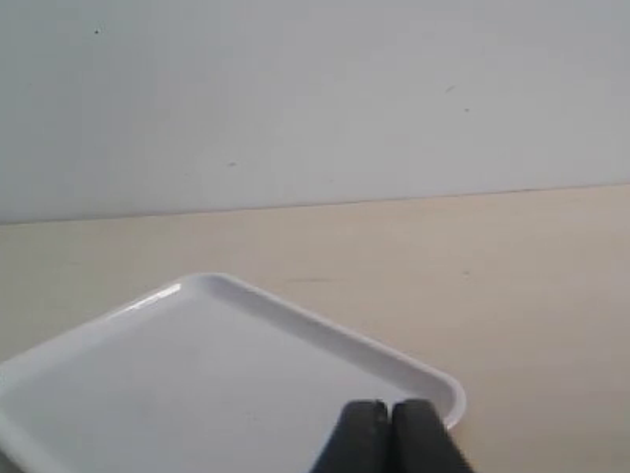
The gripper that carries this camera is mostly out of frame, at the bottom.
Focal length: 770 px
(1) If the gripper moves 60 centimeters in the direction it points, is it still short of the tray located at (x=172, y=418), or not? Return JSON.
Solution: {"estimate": false}
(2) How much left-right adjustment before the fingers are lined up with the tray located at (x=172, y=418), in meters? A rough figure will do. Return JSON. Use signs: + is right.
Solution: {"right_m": -0.12}
